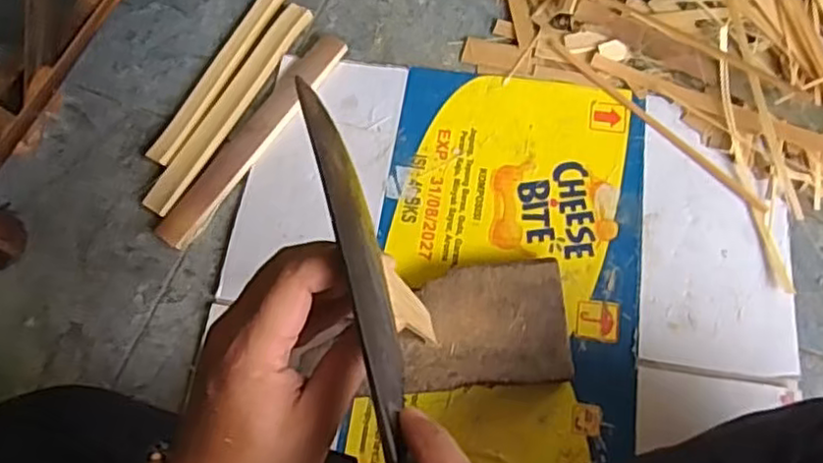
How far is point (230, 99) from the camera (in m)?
0.71
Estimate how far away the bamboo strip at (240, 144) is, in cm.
70.6
